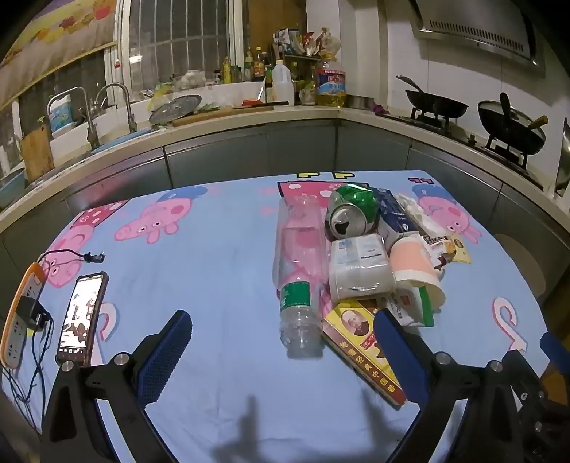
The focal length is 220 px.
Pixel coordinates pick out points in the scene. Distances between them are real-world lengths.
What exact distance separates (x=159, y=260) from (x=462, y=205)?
34.04 inches

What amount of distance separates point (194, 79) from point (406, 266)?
1294 millimetres

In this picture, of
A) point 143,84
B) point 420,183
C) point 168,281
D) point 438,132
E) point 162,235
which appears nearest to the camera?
point 168,281

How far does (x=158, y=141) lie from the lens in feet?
1.892

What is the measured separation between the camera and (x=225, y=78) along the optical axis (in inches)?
41.71

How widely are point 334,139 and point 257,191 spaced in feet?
2.303

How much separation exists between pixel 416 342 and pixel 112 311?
1.109 feet

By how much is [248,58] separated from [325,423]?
1.583 metres

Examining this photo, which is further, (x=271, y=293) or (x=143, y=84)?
(x=143, y=84)

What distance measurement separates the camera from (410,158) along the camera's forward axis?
717mm

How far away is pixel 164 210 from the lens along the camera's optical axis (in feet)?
1.399

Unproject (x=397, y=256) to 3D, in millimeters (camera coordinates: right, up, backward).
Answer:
(137, -29, -246)

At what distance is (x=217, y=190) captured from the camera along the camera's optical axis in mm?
481

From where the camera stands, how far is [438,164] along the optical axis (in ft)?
2.042

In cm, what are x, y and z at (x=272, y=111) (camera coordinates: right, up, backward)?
(-4.5, 46.3, -77.0)

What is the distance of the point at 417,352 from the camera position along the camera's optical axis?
0.063m

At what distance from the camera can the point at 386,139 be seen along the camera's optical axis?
78.0cm

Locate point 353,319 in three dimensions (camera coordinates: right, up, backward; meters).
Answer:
(0.068, -0.085, -0.200)

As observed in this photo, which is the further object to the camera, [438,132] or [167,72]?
[167,72]

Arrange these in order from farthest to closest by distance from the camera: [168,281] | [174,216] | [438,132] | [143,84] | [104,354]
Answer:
[143,84] > [438,132] > [174,216] > [168,281] > [104,354]

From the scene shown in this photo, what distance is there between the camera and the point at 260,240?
0.338 m

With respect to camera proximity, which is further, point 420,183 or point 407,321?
point 420,183

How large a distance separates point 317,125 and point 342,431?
1.005m
